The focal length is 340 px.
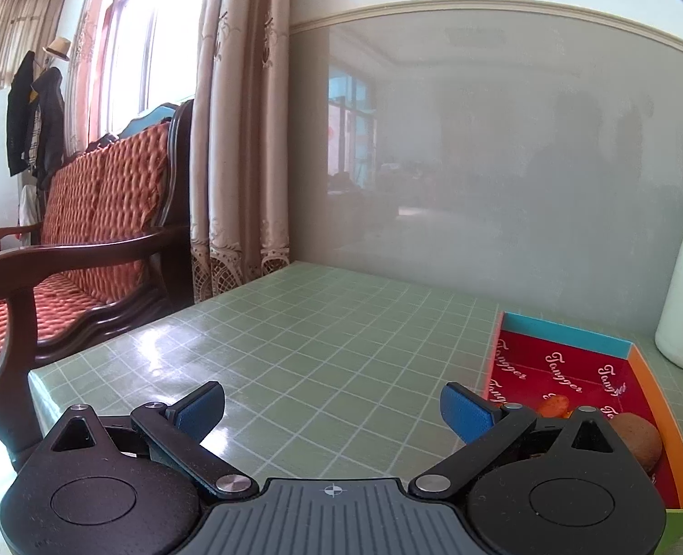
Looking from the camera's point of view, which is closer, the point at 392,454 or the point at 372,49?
the point at 392,454

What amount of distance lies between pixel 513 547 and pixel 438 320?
0.41m

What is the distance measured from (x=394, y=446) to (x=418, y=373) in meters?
0.11

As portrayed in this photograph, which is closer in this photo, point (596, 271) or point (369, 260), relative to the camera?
point (596, 271)

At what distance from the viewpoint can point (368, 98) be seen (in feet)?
1.92

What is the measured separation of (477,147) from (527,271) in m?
0.22

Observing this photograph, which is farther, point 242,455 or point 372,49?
point 372,49

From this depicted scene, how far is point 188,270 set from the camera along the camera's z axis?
2.378 feet

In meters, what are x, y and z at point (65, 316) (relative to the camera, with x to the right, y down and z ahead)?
(-0.731, 0.087, 0.678)

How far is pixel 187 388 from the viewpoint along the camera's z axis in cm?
27.0

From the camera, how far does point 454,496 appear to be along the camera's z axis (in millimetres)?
55

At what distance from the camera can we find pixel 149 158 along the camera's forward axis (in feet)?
2.41

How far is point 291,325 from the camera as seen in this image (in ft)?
1.33

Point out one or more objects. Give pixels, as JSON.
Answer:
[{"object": "brown kiwi-looking fruit", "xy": [639, 437]}]

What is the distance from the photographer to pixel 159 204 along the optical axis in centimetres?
71.6

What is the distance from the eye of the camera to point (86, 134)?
4.252 feet

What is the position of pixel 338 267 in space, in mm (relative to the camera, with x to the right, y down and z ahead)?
(-7, -21, 701)

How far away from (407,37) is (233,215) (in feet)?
1.61
